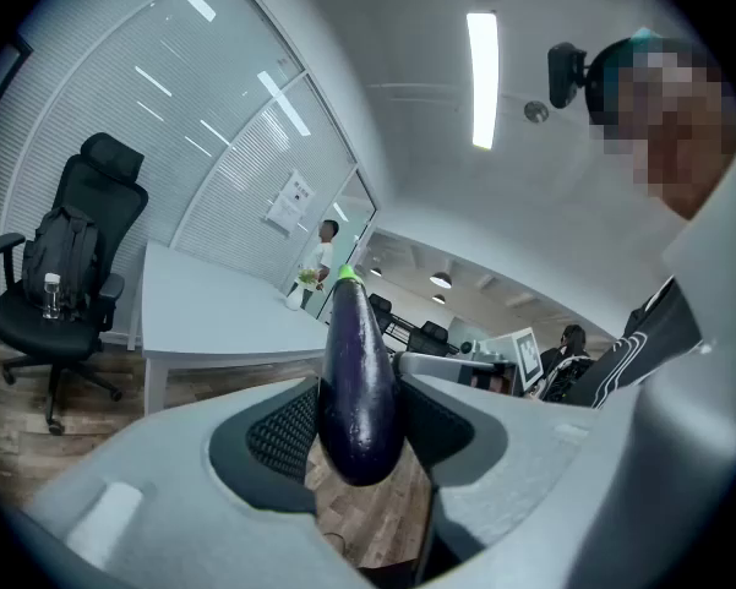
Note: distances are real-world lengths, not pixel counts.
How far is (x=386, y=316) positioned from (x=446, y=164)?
8.965 feet

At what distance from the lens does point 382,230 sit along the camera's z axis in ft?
9.571

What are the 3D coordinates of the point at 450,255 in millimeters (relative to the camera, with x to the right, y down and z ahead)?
(1191, -563, 2522)

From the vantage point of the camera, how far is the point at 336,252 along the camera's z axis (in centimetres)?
256.6

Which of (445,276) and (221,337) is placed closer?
(221,337)

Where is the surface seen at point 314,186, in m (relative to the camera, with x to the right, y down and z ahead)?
(-0.533, -1.068, 1.627)

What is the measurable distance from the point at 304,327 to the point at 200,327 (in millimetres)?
600

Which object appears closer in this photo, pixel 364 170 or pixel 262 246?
pixel 262 246

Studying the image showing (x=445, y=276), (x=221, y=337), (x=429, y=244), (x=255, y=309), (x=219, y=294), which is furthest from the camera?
(x=445, y=276)

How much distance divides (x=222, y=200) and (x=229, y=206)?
0.241 feet

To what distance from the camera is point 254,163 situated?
1.051 meters

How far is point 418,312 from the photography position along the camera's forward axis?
18.193 feet

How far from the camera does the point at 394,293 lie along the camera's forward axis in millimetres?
5790

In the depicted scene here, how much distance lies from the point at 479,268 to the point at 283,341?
8.588 ft

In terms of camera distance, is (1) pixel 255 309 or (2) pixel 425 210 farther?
(2) pixel 425 210

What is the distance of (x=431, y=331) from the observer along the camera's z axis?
219.7 centimetres

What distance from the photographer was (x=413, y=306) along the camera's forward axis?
5605 millimetres

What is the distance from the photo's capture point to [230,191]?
40.07 inches

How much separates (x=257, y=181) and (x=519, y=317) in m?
6.919

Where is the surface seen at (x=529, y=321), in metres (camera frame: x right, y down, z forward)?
(5.104, 0.896, 4.772)

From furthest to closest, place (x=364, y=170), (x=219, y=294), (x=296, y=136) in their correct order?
(x=364, y=170) → (x=296, y=136) → (x=219, y=294)

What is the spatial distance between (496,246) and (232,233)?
3069mm

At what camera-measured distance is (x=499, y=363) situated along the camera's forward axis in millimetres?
181
